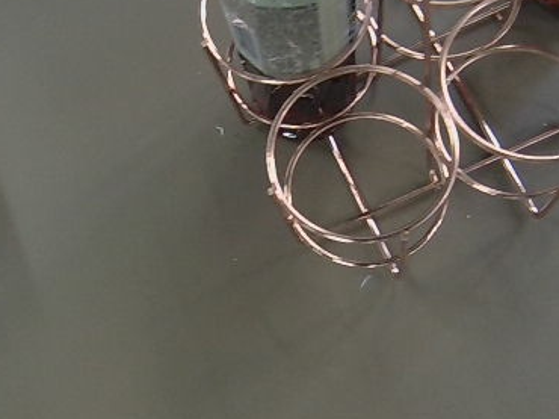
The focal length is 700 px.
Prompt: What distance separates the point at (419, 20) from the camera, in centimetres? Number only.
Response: 46.8

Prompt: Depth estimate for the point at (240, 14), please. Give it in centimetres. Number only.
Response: 32.8

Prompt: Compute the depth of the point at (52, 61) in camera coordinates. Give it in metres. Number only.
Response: 0.500

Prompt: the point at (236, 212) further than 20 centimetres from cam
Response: yes

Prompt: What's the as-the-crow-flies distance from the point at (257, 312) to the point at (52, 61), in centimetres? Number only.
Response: 23.6

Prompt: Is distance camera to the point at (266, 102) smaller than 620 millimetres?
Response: yes

